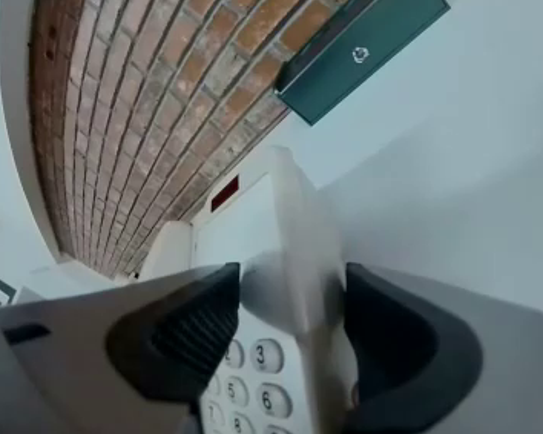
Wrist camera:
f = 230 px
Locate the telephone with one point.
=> [279, 267]
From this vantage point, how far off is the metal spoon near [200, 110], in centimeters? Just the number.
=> no metal spoon visible
